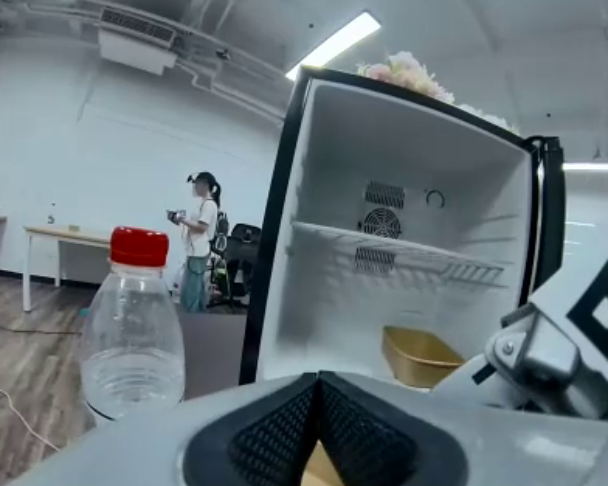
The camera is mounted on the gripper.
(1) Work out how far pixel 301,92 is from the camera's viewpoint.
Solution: Approx. 28.8 centimeters.
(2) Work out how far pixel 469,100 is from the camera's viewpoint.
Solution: Approx. 279.2 centimeters.
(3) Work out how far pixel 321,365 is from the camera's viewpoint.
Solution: Approx. 34.0 centimeters.
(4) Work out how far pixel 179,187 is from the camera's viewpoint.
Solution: Approx. 282.8 centimeters.
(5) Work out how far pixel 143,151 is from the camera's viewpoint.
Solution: Approx. 258.4 centimeters.
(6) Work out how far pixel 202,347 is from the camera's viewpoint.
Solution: Approx. 43.7 centimeters.
